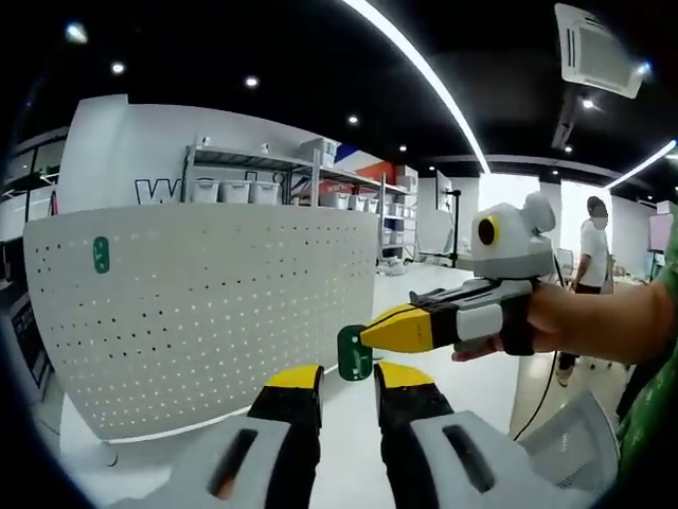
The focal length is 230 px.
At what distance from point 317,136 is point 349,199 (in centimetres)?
122.0

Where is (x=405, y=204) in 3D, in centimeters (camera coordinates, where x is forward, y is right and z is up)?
(477.1, 134.4, 124.0)

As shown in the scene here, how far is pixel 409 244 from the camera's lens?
4903mm

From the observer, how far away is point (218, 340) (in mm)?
288

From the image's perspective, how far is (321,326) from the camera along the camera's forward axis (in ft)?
1.475

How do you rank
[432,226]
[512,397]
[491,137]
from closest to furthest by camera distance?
[512,397] → [491,137] → [432,226]

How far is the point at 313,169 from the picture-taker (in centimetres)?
253.4

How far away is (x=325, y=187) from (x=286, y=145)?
3.216ft

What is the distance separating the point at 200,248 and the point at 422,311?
276 millimetres

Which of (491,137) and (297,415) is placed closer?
(297,415)

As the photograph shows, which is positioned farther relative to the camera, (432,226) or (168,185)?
(432,226)

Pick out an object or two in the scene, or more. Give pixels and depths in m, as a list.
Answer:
- white table (350, 445): 0.275 m
- white pegboard (201, 308): 0.265 m

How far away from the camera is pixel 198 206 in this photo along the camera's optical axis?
24.5cm

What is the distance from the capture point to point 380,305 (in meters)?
0.940

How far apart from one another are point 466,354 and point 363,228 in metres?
0.377

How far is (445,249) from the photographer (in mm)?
2000

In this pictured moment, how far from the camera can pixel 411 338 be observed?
0.133 m

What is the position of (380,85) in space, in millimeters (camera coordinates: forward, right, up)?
(2282, 476, 2309)
